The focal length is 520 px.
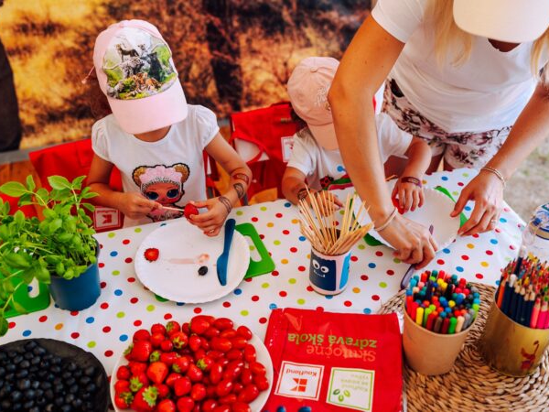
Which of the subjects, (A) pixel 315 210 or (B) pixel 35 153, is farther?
(B) pixel 35 153

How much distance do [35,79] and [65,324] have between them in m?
2.30

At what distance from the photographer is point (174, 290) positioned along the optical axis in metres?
1.20

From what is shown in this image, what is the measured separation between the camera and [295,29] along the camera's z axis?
3324 millimetres

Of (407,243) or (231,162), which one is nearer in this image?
(407,243)

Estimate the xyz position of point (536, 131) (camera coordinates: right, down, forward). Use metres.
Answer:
(0.71, -0.20, 1.41)

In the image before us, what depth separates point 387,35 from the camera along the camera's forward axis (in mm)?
1166

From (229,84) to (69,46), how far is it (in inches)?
38.9

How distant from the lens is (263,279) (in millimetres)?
1245

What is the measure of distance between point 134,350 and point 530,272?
74cm

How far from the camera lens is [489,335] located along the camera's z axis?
1025mm

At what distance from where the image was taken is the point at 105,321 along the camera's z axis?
1.13 metres

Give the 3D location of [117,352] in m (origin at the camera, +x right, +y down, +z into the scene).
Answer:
(-0.33, 0.30, 1.07)

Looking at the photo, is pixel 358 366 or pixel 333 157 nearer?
pixel 358 366

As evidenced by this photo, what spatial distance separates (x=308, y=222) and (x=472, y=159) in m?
0.93

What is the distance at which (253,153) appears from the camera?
1.82m

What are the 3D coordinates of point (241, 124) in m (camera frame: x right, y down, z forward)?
(-0.12, -0.28, 1.81)

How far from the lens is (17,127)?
10.2ft

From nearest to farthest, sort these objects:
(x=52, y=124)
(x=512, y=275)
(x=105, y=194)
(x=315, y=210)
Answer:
1. (x=512, y=275)
2. (x=315, y=210)
3. (x=105, y=194)
4. (x=52, y=124)

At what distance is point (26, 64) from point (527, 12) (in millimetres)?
2767

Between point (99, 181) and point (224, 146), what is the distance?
0.41 meters

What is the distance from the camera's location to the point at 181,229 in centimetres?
139

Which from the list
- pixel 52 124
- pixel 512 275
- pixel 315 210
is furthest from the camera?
pixel 52 124
